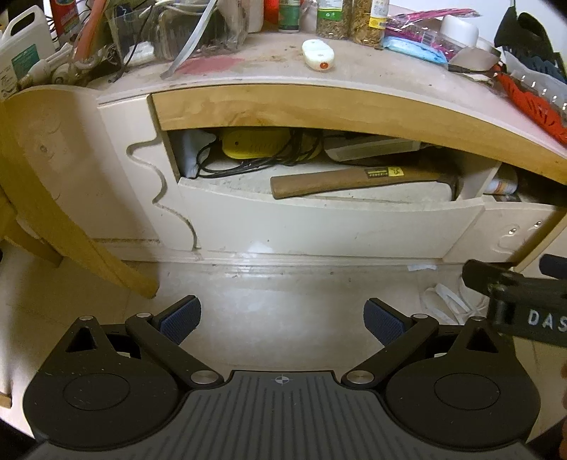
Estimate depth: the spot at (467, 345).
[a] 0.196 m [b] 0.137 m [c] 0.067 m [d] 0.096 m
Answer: [c] 0.067 m
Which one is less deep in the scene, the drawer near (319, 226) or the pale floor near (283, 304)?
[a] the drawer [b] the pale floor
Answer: [a] the drawer
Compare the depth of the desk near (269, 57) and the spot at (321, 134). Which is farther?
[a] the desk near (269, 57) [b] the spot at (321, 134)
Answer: [b] the spot at (321, 134)
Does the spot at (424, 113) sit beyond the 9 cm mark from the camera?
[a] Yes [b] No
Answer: [a] Yes
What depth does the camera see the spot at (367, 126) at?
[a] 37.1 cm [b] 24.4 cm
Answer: [b] 24.4 cm
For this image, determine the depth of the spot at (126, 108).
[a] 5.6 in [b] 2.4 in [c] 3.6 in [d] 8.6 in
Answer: [d] 8.6 in
